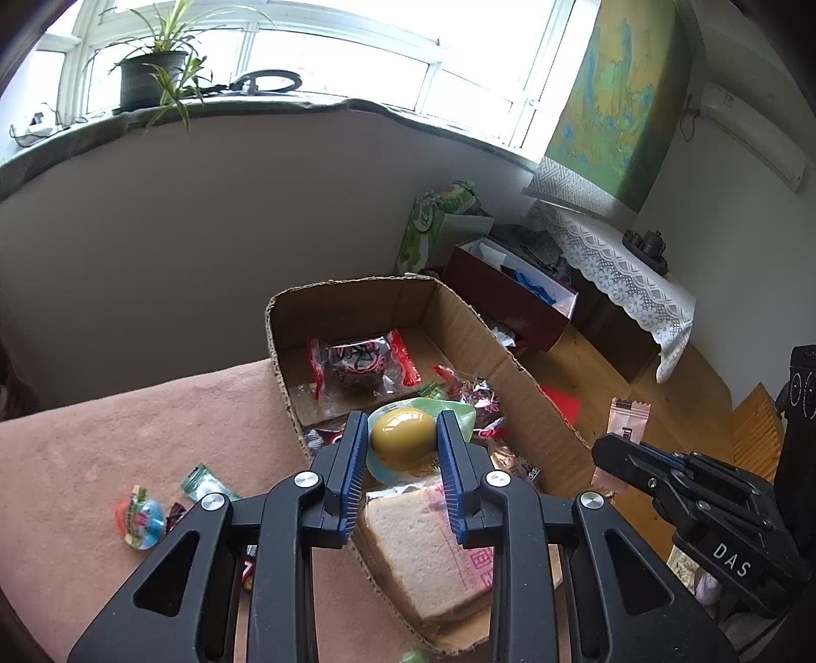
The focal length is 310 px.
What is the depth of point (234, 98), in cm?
37.7
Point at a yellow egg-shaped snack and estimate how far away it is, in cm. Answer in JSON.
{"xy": [403, 436], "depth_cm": 11.2}
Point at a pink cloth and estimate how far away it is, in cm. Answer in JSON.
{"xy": [222, 422], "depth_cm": 20.2}
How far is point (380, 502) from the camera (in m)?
0.160
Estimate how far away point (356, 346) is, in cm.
24.2
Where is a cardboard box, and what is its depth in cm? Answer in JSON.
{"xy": [480, 281], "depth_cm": 68.7}
